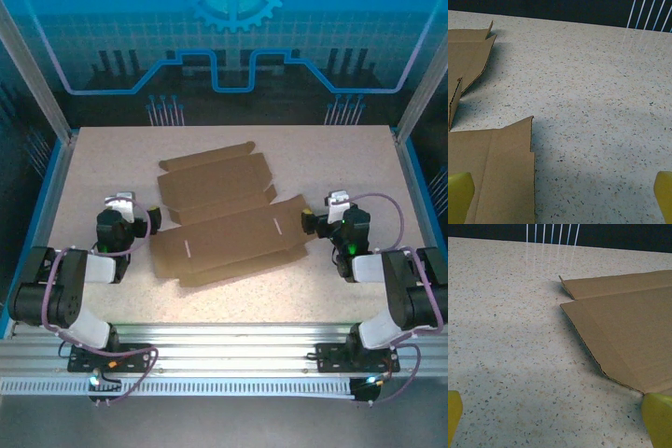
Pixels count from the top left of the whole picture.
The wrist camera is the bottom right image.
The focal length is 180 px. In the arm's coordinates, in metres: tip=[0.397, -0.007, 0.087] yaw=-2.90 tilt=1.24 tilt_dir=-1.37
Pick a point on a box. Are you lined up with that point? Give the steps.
Box: pixel (641, 331)
Spot straight below the gripper: (540, 441)
Error right in the picture ~ 0.133 m
Error up in the picture ~ 0.138 m
Picture right, in the arm's axes = (cos(yaw), sin(yaw)) = (cos(-2.90), sin(-2.90)) = (-0.971, -0.239)
Picture up, in the arm's axes = (-sin(yaw), cos(yaw)) = (0.239, -0.971)
Move = error right * picture right + error up * picture up = 0.133 * (-0.971, -0.239) + 0.138 * (0.239, -0.971) = (-0.096, -0.166) m
Goal = tip + move = (0.397, -0.007) + (-0.096, -0.166) = (0.301, -0.173) m
Distance to move = sqrt((-0.096)**2 + (-0.166)**2) = 0.192 m
Lined up (within 0.02 m)? 0.192 >= 0.02, so no
